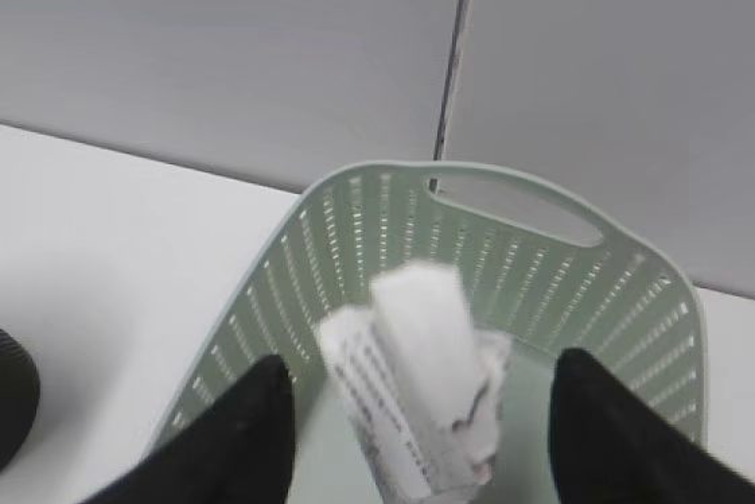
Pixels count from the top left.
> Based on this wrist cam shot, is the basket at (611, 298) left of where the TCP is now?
no
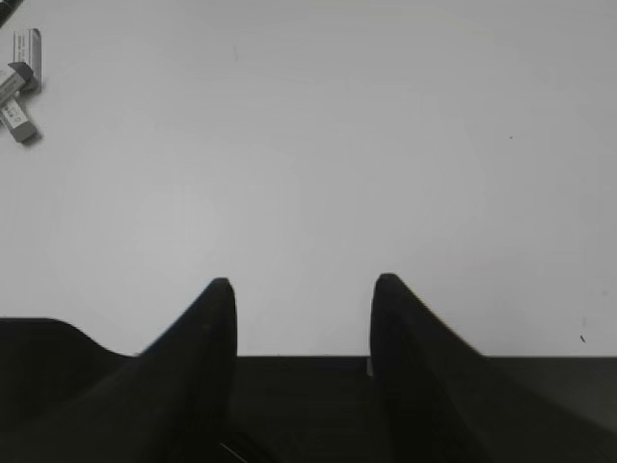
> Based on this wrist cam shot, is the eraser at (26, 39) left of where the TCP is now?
yes
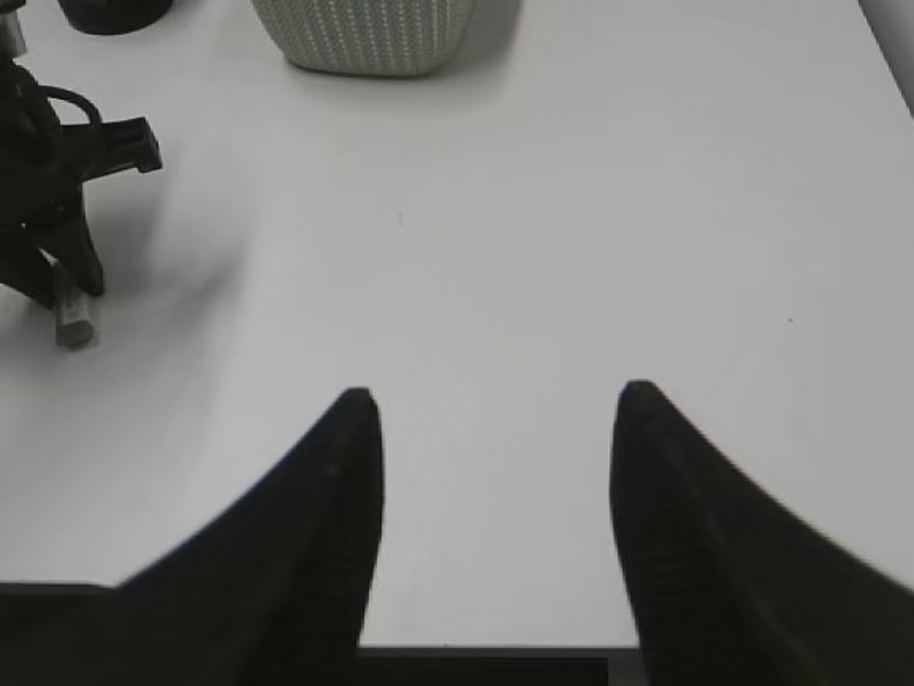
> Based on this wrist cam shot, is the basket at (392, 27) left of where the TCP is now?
yes
